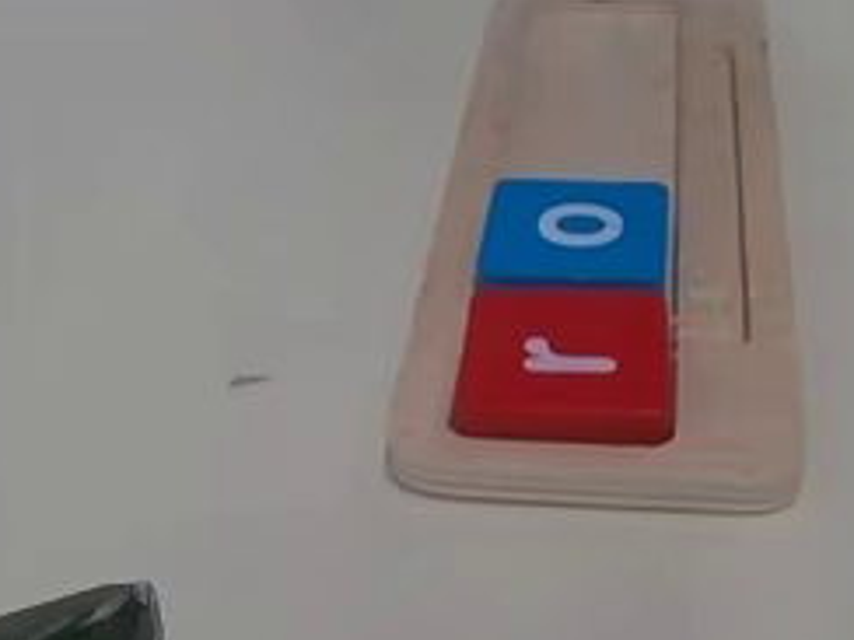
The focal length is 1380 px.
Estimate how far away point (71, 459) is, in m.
0.196
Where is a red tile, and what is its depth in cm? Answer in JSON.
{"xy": [561, 361], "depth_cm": 19.5}
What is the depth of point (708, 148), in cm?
25.0
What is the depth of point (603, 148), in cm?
25.2
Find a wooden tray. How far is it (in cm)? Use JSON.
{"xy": [600, 82], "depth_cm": 27.1}
